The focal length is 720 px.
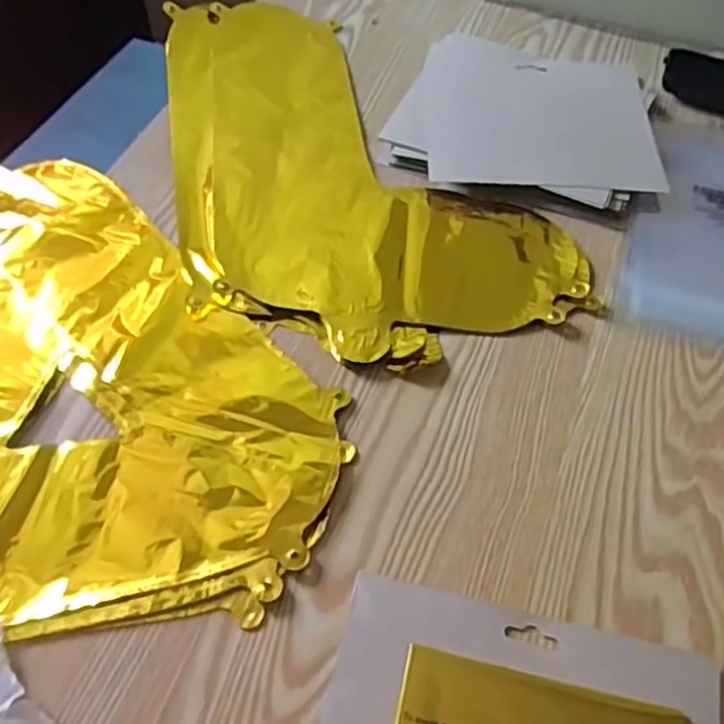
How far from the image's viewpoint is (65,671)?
37.9 cm

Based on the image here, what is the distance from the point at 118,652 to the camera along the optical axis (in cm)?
38.5

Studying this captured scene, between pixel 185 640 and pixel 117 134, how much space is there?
493 mm

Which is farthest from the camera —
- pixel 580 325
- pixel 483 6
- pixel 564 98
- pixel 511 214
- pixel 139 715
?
pixel 483 6

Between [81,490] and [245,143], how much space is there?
324 mm

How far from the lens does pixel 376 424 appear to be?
0.46 m

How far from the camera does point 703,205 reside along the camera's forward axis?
59.0 centimetres

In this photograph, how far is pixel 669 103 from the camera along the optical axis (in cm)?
66.3

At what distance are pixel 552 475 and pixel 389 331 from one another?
144 millimetres

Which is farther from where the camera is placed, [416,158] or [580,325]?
[416,158]

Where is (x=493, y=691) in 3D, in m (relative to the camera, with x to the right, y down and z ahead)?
(0.067, 0.166, 0.368)

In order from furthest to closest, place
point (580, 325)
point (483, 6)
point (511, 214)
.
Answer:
point (483, 6) > point (511, 214) > point (580, 325)

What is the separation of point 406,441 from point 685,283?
0.843 feet

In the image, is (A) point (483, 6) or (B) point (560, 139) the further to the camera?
(A) point (483, 6)

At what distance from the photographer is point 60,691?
0.37 metres

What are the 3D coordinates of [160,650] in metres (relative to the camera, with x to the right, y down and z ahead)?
(-0.105, 0.150, 0.384)

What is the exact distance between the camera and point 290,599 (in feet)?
1.30

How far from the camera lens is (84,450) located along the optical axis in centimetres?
44.3

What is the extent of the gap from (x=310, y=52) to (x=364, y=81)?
0.07m

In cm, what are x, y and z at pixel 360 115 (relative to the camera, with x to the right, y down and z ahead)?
(-0.1, -22.2, 64.5)

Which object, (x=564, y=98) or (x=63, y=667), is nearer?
(x=63, y=667)

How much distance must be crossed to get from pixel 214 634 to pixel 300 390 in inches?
6.11

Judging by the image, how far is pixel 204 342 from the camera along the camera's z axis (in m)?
0.49
